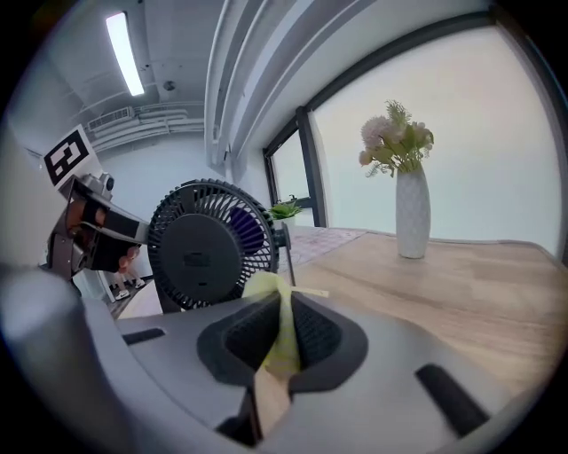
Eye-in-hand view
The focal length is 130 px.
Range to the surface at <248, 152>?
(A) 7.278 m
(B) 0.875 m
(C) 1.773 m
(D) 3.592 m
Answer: C
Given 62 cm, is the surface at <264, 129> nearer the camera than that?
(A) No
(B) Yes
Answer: A
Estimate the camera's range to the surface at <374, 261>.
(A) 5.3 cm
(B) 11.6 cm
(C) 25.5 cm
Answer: C
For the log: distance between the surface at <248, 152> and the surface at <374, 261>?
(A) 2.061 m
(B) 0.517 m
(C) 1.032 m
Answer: A
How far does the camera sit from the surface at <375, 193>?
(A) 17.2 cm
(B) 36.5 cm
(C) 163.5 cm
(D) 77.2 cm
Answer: D
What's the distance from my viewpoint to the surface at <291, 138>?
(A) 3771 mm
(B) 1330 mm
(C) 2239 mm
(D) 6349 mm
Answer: B
